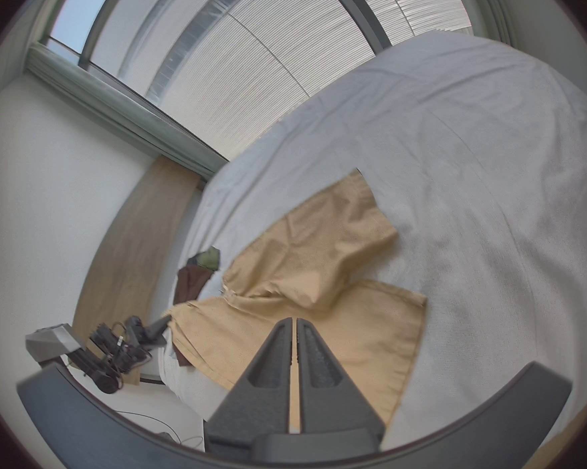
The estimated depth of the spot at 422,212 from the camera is 9.0 inches.
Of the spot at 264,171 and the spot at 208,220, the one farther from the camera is the spot at 208,220.
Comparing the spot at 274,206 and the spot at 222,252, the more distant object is the spot at 222,252.
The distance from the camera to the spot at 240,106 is 38.0 inches.
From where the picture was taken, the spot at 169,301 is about 31.8 inches away.
